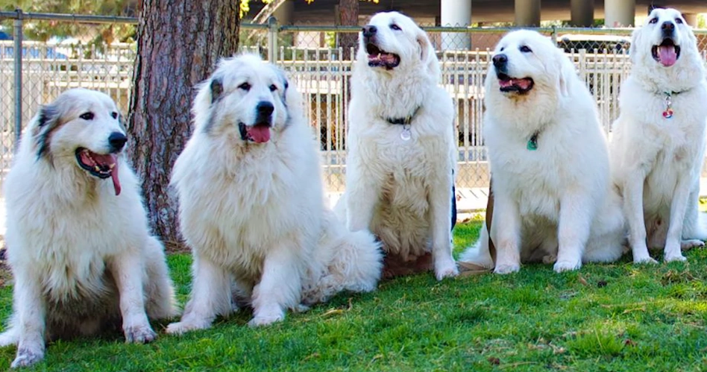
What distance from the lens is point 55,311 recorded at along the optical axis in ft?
15.6

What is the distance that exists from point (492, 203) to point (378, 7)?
26477mm

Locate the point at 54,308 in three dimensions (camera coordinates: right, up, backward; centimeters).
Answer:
(-159, -65, -473)

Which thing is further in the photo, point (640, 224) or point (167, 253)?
point (167, 253)

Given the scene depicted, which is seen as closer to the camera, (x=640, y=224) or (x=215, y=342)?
(x=215, y=342)

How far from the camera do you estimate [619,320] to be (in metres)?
4.20

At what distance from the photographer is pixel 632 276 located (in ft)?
17.7

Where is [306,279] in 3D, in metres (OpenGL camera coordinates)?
(-0.27, -0.55, -5.23)

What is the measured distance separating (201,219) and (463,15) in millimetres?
21125

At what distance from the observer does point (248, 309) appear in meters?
5.29

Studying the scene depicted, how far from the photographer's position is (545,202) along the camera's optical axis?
19.2 ft

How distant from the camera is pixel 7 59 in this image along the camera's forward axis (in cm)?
1018

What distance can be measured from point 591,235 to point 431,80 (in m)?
1.54

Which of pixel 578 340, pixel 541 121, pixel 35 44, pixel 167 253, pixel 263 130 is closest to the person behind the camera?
pixel 578 340

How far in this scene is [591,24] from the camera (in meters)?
31.5

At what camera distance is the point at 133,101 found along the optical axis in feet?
23.6

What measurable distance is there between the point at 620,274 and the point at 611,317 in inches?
51.6

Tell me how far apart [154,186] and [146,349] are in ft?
9.92

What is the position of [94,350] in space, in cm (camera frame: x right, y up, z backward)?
(-131, -83, -448)

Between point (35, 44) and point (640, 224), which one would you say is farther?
point (35, 44)

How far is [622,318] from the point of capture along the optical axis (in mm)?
4265

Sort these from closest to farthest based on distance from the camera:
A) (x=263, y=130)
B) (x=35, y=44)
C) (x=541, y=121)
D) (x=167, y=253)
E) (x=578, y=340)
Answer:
(x=578, y=340), (x=263, y=130), (x=541, y=121), (x=167, y=253), (x=35, y=44)

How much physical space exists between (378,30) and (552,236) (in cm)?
189
